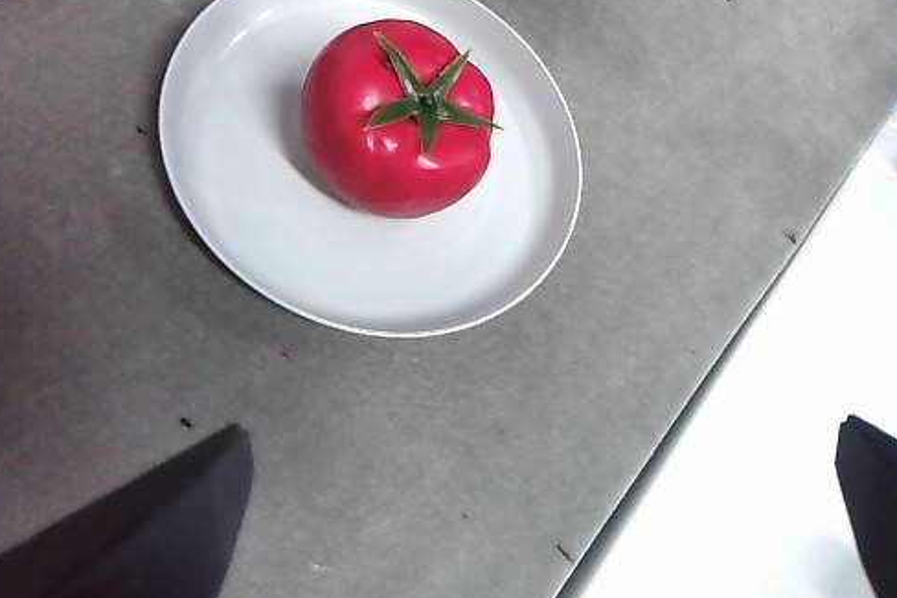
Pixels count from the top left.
How far in the gripper's pointing direction does the tomato at pixel 396,111 lie beyond the fingertips? Measure in meters. A rough figure will do.
0.23m.
For alignment with the tomato at pixel 396,111, what lateral step should the arm take? Measure in meters. A rough figure will do.
Left: 0.06m.
